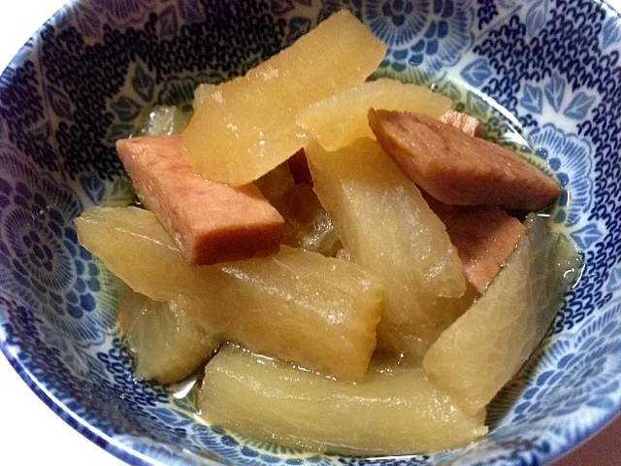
i need the depth for the cut vegetable wedge at pixel <247, 292>
[cm]
19.1
Tell me the actual length of the spam slice at pixel <460, 163>. [cm]
4.1
How wide must the gripper open to fit around the spam slice at pixel <460, 163>? [cm]
1.5
the cut vegetable wedge at pixel <247, 292>, width
[cm]
2.0
how big is the cut vegetable wedge at pixel <247, 292> lengthwise
[cm]
6.2
